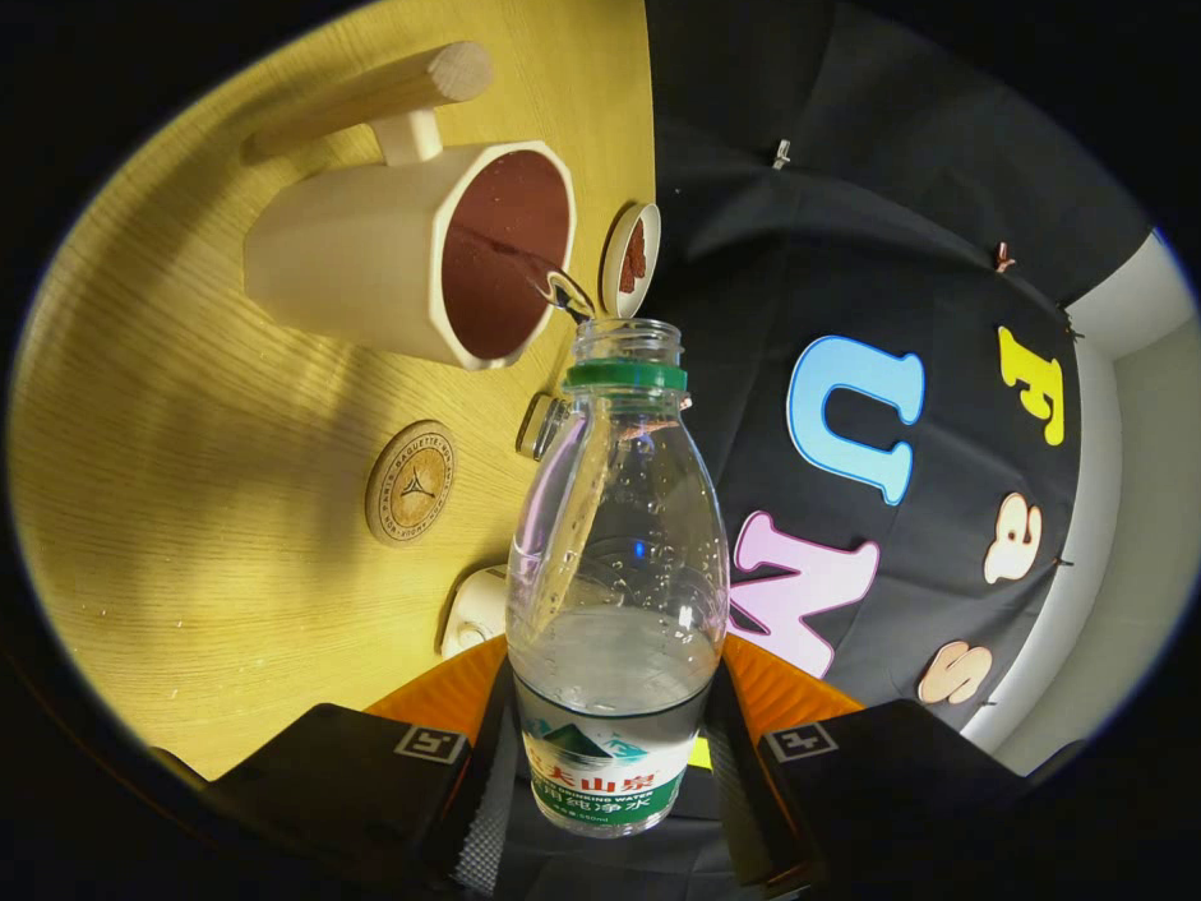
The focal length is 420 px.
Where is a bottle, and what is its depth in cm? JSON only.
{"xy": [615, 557], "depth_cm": 9.3}
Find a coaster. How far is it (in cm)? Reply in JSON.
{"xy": [410, 481], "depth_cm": 26.8}
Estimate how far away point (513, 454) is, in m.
0.443
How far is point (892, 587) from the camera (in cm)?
63.3
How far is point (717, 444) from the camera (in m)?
0.693
